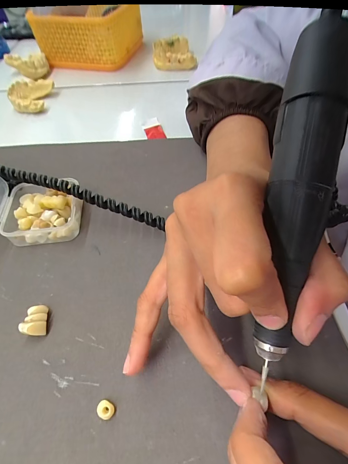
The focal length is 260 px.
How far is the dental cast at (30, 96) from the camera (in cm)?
33.2
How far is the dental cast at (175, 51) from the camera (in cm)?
38.5
